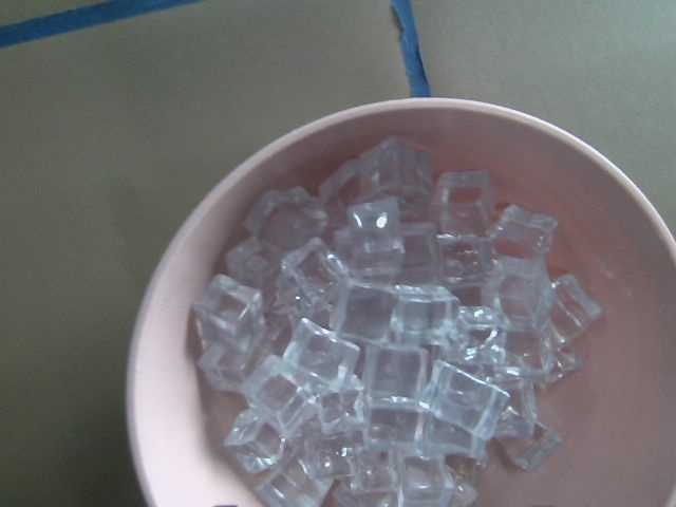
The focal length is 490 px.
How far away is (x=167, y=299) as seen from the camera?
168 mm

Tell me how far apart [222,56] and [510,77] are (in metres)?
0.152

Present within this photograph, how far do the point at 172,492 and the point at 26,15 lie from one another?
239 millimetres

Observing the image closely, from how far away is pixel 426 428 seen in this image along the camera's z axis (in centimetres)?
19.5

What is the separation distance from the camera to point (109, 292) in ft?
0.839

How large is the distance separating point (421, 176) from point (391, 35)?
0.100 metres

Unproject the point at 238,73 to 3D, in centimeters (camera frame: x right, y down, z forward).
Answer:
(-5.2, -9.2, 25.3)

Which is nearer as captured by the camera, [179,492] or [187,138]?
[179,492]

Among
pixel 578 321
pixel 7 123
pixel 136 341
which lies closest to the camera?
pixel 136 341

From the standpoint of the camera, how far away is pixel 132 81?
0.820 ft

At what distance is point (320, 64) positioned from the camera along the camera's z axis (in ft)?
0.836

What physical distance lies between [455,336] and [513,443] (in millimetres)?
66

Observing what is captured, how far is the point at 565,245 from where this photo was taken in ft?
0.703

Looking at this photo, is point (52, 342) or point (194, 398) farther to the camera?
point (52, 342)

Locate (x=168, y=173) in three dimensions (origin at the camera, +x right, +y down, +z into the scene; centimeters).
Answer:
(-8.9, -4.1, 25.4)

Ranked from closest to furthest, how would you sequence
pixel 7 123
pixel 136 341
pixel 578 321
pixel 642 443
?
pixel 136 341
pixel 642 443
pixel 578 321
pixel 7 123

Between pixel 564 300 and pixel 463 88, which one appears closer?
pixel 564 300

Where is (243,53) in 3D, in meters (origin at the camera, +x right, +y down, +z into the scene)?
(-0.049, -0.103, 0.252)

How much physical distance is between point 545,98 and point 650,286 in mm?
124

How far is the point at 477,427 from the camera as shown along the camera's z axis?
0.189 metres

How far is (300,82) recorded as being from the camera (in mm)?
255

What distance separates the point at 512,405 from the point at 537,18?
0.200m

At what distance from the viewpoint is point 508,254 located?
21.4 centimetres
